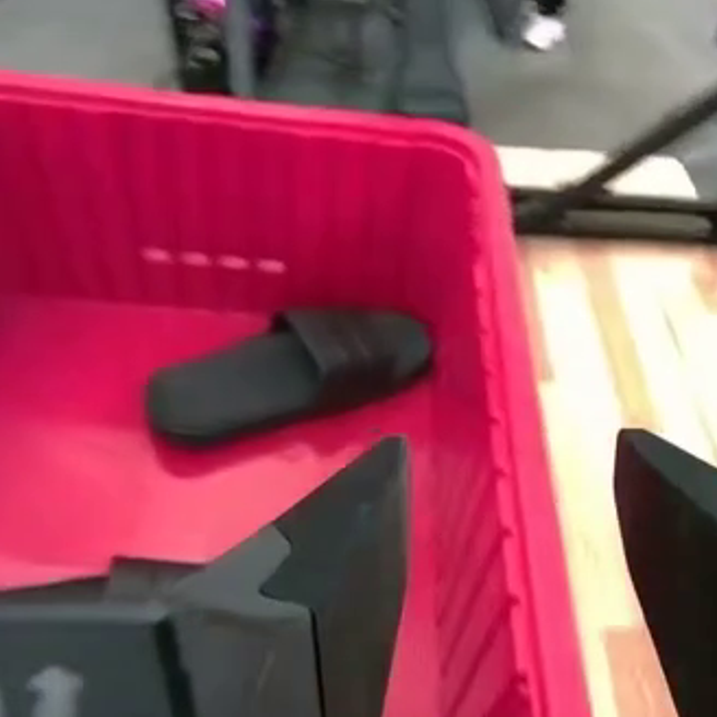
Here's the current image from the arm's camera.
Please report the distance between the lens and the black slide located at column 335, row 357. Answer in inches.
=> Its depth is about 22.1 in.
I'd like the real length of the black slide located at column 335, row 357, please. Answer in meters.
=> I'd put the black slide located at column 335, row 357 at 0.231 m.
